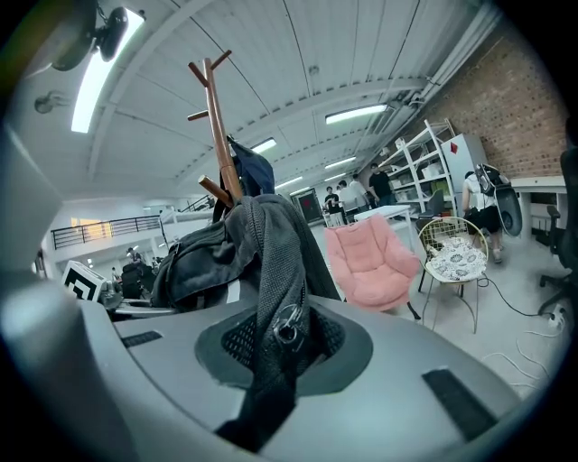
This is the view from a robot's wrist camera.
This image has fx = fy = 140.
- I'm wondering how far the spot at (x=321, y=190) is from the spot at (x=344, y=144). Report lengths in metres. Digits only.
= 2.09
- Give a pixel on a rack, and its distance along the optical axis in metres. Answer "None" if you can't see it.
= (x=222, y=135), 0.27 m
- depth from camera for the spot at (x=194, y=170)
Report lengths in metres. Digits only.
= 2.55
